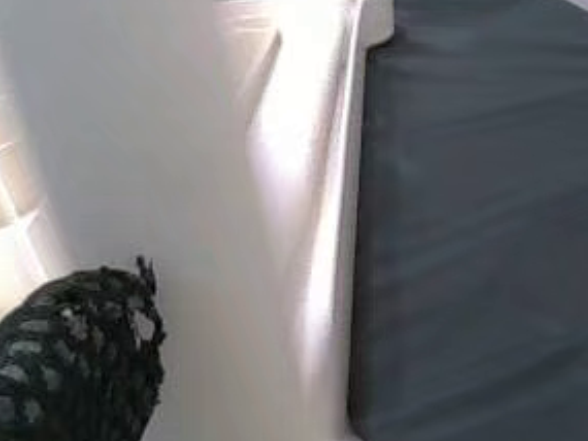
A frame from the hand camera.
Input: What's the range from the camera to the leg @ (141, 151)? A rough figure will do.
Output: approximately 10 centimeters
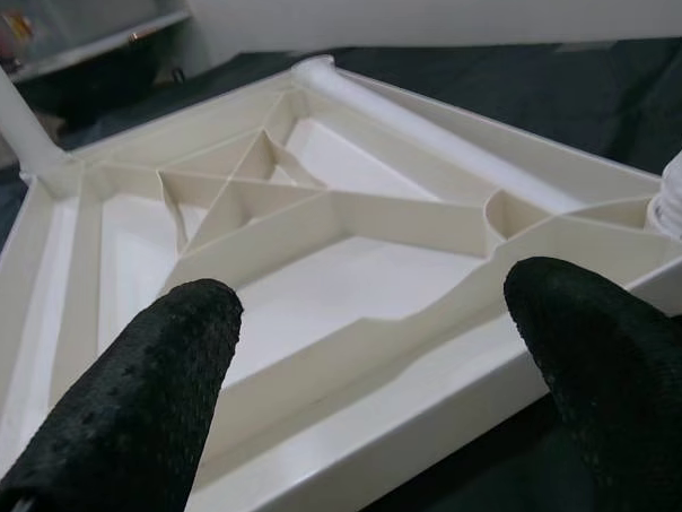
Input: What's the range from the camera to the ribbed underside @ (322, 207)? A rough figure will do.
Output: approximately 25 centimeters
